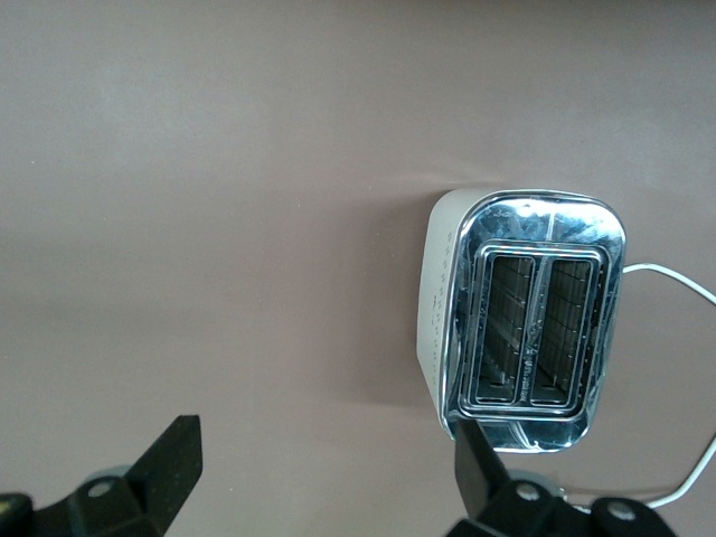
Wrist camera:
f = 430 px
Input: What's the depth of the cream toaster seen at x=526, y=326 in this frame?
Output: 392 mm
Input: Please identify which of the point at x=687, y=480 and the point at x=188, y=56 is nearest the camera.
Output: the point at x=188, y=56
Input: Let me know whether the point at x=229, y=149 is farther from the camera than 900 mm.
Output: no
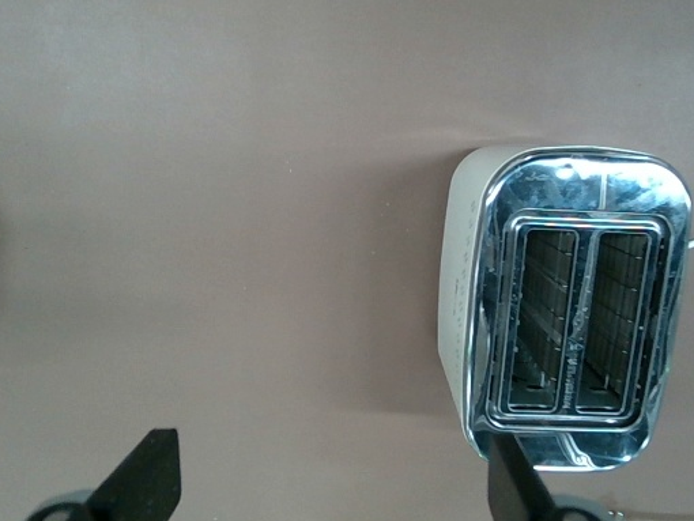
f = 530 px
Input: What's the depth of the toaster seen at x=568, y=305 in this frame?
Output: 378 mm
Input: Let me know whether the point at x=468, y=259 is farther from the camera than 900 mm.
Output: no
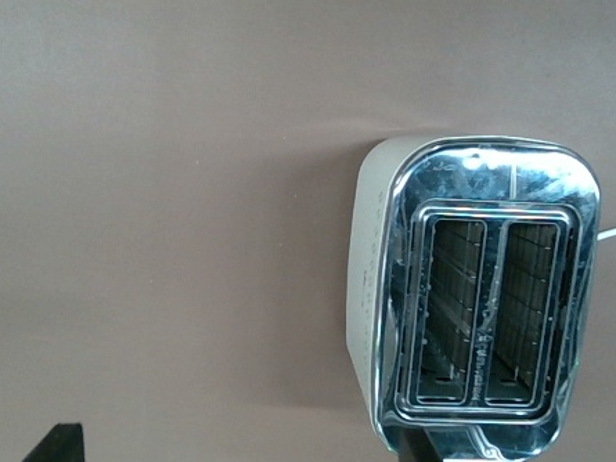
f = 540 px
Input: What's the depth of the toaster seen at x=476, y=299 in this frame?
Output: 395 mm
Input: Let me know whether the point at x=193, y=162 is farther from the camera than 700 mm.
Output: no
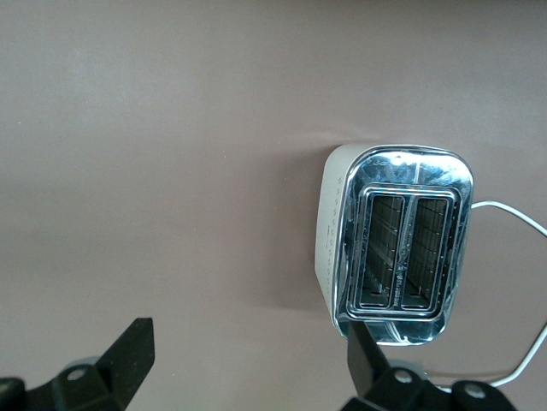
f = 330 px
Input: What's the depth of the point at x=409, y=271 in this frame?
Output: 450 mm
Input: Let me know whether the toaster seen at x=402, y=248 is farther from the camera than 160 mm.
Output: yes
